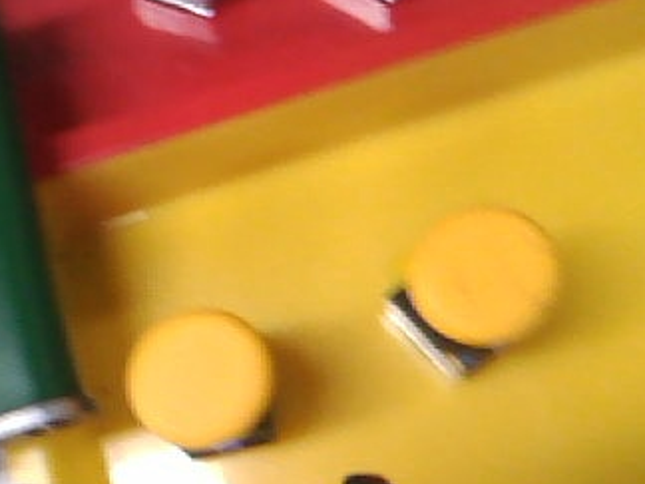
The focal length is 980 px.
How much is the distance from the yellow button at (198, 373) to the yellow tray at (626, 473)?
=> About 14.7 cm, straight-line.
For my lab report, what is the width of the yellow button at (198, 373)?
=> 3.9 cm wide.
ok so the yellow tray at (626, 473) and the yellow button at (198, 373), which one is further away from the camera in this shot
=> The yellow tray, it's more distant.
